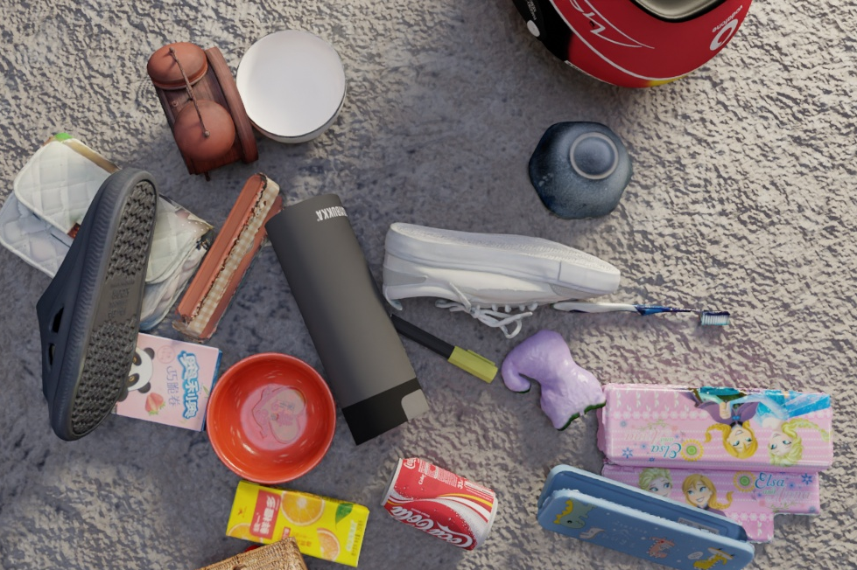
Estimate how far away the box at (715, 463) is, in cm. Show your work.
Edge pixels: (597, 445), (833, 457)
Physical size parallel to the image plane ≈ 24.0 cm
Size in pixels = √((833 − 597)² + (457 − 445)²) = 236 px
Focal length ≈ 800 px
Depth = focal length × physical size ÷ size in pixels = 800 × 24.0 ÷ 236 = 81.4 cm
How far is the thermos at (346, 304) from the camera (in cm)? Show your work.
Edge pixels: (295, 204), (392, 429)
Physical size parallel to the image plane ≈ 24.7 cm
Size in pixels = √((392 − 295)² + (429 − 204)²) = 245 px
Depth = focal length × physical size ÷ size in pixels = 800 × 24.7 ÷ 245 = 80.7 cm
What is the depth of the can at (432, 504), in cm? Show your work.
Edge pixels: (390, 480), (492, 524)
Physical size parallel to the image plane ≈ 11.1 cm
Size in pixels = √((492 − 390)² + (524 − 480)²) = 111 px
Depth = focal length × physical size ÷ size in pixels = 800 × 11.1 ÷ 111 = 80.0 cm
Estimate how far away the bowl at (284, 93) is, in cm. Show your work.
Edge pixels: (290, 30), (290, 143)
Physical size parallel to the image plane ≈ 11.8 cm
Size in pixels = 143 − 30 = 113 px
Depth = focal length × physical size ÷ size in pixels = 800 × 11.8 ÷ 113 = 83.5 cm
